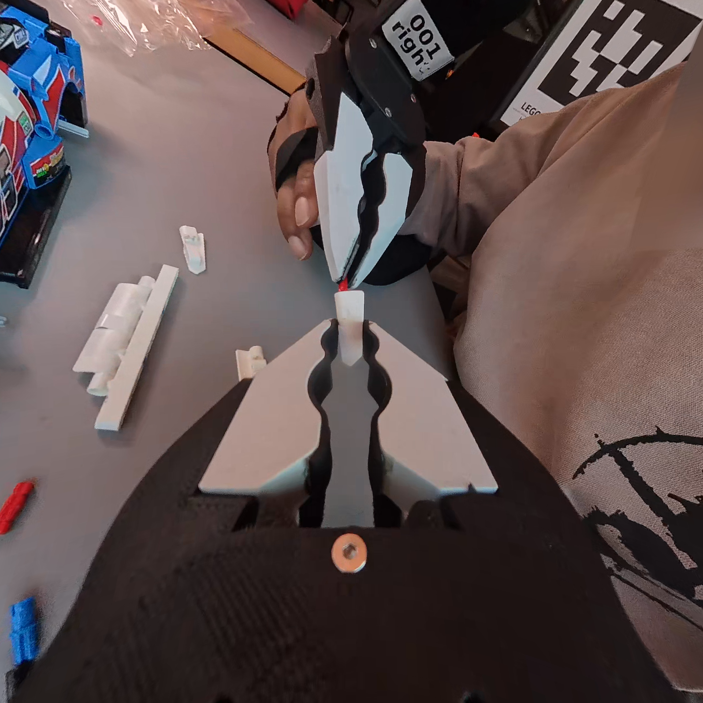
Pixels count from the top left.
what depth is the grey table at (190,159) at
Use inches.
10.2 in.
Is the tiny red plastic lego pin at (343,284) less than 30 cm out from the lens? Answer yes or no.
Yes.
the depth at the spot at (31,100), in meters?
0.156 m.
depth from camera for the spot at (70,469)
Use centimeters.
11.4 cm.
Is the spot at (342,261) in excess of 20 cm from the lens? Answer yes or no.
No.
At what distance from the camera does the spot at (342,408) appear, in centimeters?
19.5 cm.
